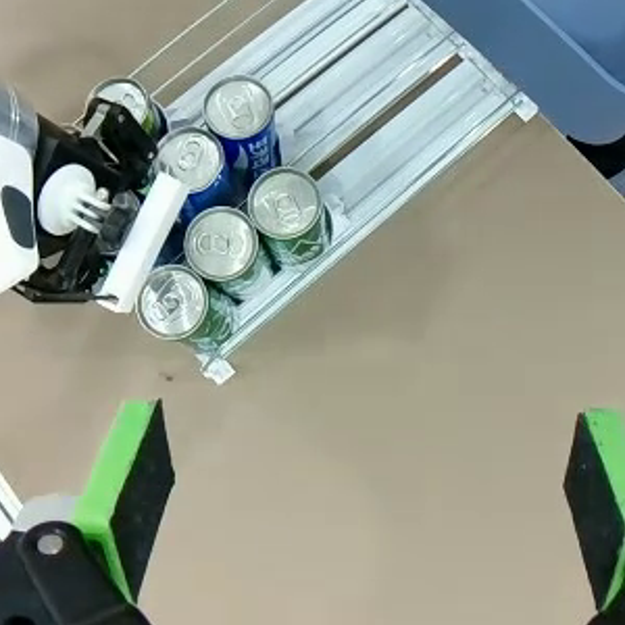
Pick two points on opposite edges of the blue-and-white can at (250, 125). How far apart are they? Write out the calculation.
Real size ≈ 4.4 cm
Edges: (221, 142), (273, 113)
Size in pixels = √((273 - 221)² + (142 - 113)²) = 60 px
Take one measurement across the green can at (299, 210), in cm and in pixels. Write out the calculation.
Real size ≈ 4.7 cm
Edges: (261, 230), (322, 200)
Size in pixels = √((322 - 261)² + (230 - 200)²) = 68 px
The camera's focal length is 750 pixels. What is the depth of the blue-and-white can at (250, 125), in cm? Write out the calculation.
Depth = focal length · real size / size in pixels = 750 · 4.4 / 60 = 55.0 cm
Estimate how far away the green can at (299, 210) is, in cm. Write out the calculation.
Depth = focal length · real size / size in pixels = 750 · 4.7 / 68 = 51.8 cm
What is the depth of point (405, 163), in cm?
66.4
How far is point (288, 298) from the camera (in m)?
0.636
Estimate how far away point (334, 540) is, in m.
0.595
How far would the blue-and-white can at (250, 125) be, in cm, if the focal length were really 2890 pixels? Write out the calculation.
Depth = focal length · real size / size in pixels = 2890 · 4.4 / 60 = 211.9 cm
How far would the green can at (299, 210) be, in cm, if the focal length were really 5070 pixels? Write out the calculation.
Depth = focal length · real size / size in pixels = 5070 · 4.7 / 68 = 350.4 cm
